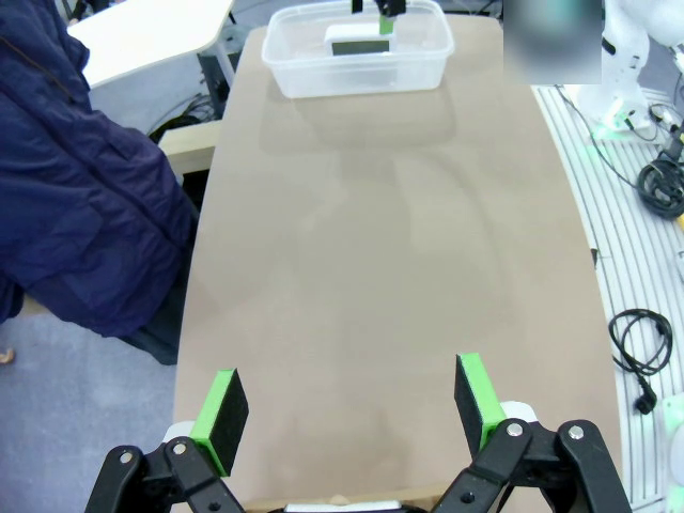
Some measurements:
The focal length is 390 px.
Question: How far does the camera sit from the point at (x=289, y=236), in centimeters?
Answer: 55.3 cm, roughly.

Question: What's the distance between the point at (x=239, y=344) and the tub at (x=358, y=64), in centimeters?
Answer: About 46.5 cm apart.

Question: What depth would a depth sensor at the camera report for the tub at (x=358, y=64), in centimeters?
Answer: I'd estimate 57.4 cm.

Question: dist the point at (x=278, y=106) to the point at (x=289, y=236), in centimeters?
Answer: Best guess: 27.9 cm.

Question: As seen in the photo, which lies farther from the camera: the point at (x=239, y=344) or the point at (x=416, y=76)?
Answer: The point at (x=416, y=76) is farther.

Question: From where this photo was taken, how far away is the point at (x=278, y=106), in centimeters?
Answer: About 67.0 cm.

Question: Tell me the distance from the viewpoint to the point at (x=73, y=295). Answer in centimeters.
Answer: Around 50.1 cm.

